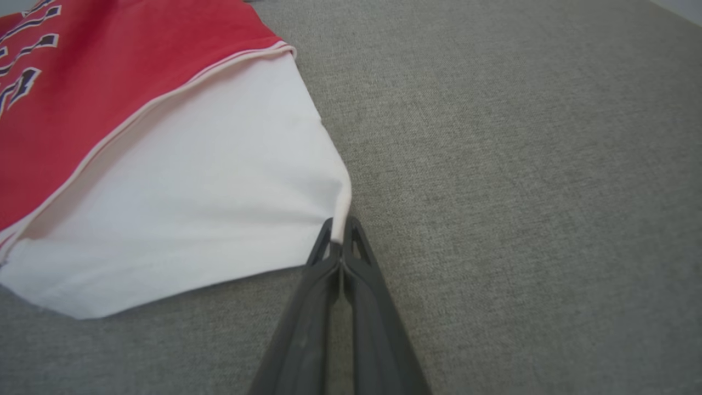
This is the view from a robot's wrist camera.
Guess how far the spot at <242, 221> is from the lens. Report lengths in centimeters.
about 11.0 centimeters

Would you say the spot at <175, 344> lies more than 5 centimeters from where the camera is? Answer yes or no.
yes

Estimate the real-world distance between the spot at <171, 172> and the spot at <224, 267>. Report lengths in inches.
about 2.1 inches

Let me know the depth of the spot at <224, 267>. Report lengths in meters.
about 0.105 meters

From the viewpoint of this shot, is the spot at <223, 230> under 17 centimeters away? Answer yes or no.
yes

